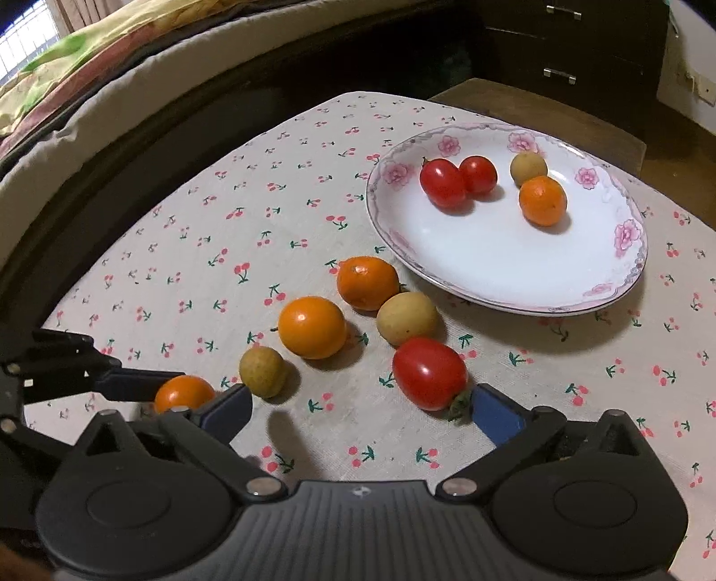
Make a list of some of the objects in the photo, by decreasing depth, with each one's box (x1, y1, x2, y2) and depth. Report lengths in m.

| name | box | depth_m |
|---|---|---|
| colorful fabric | [26, 93, 716, 581] | 0.230 |
| red tomato | [459, 156, 498, 195] | 0.206 |
| red tomato | [419, 159, 467, 209] | 0.205 |
| white floral plate | [367, 123, 647, 316] | 0.194 |
| red tomato | [392, 337, 468, 411] | 0.141 |

